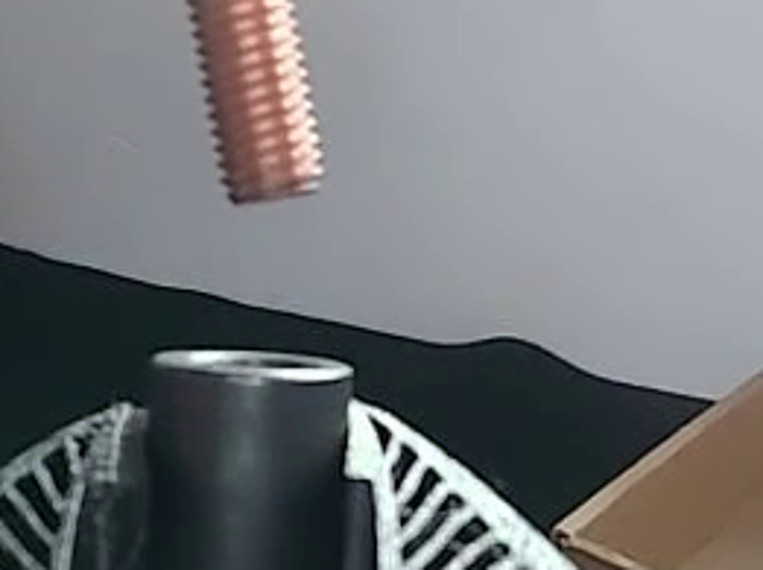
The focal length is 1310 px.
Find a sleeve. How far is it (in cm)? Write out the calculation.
Position in the image: (249, 542)
Edge pixels: (142, 557), (343, 569)
Size in the image = √((343 − 142)² + (569 − 557)²) = 201 px
Actual size ≈ 2.0 cm
Distance = focal length × actual size / size in the image = 1310 × 2.0 / 201 = 13.0 cm
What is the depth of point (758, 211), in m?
0.49
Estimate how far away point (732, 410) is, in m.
0.42
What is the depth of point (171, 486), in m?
0.13
